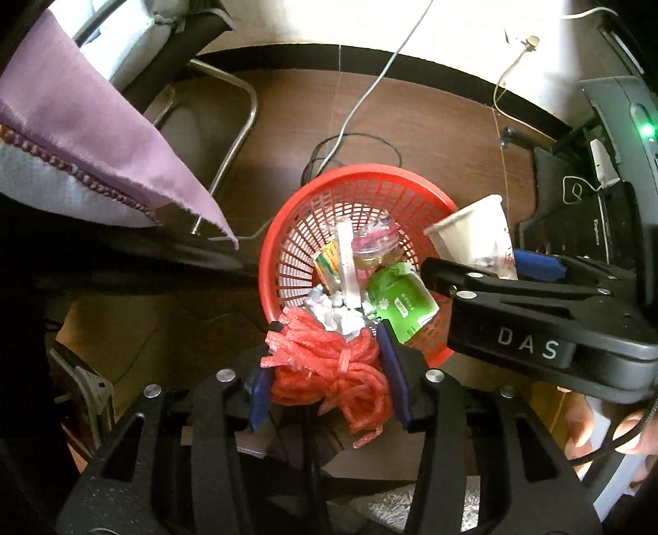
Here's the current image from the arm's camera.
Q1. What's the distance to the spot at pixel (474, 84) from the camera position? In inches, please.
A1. 24.3 inches.

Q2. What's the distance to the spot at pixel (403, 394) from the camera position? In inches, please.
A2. 2.7 inches.

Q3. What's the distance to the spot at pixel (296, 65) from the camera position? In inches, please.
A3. 27.8 inches.

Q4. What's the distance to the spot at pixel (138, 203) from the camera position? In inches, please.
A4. 3.3 inches.

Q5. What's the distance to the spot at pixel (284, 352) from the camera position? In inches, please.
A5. 3.6 inches.

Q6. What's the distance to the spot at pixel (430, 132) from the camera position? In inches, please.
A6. 26.8 inches.

